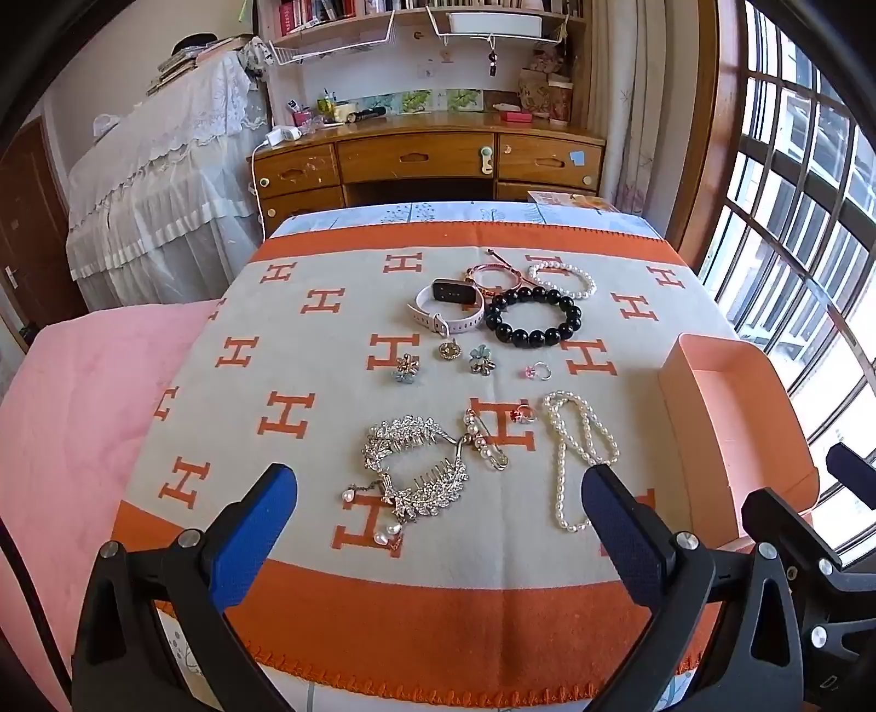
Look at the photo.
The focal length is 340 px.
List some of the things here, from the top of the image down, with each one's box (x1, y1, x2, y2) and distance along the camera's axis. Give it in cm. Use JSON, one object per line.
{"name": "black bead bracelet", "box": [484, 286, 581, 348], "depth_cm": 30.0}
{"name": "round gold pendant", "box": [438, 339, 462, 360], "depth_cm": 28.7}
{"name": "flower earring", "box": [470, 344, 496, 376], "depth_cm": 27.4}
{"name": "flower earring", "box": [394, 353, 419, 384], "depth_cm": 27.0}
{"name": "pink ring", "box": [523, 361, 552, 381], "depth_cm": 27.2}
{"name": "pearl necklace", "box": [543, 391, 620, 533], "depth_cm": 25.1}

